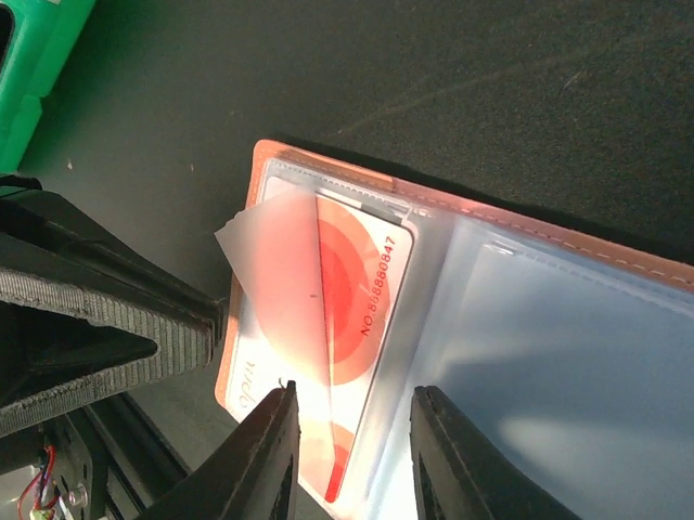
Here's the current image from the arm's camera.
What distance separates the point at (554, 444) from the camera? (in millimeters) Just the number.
84
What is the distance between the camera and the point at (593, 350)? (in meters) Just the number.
0.079
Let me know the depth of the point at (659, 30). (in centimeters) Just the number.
7.6
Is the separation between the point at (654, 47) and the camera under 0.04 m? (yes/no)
no
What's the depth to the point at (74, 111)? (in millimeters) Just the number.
270
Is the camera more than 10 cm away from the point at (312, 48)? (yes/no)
yes
